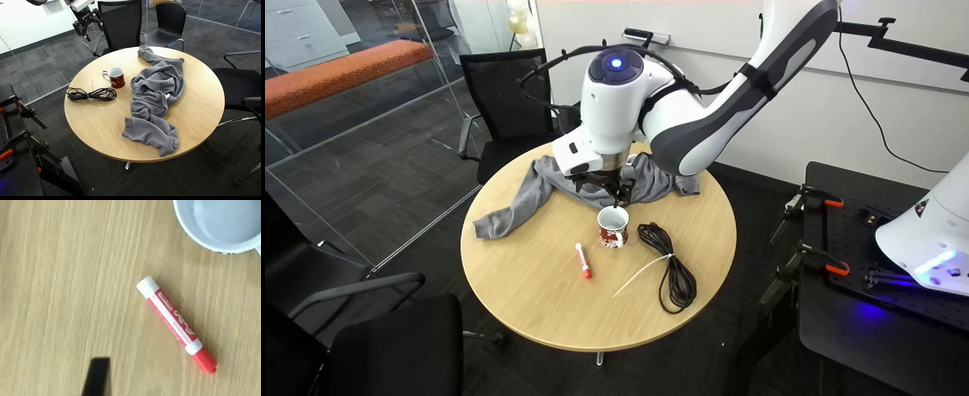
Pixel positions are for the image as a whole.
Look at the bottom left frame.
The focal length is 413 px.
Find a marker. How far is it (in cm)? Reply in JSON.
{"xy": [177, 325], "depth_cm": 42.3}
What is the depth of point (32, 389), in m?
0.493
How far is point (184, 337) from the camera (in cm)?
42.3
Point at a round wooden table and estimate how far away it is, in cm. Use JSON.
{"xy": [61, 263], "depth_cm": 46.0}
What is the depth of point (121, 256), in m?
0.444
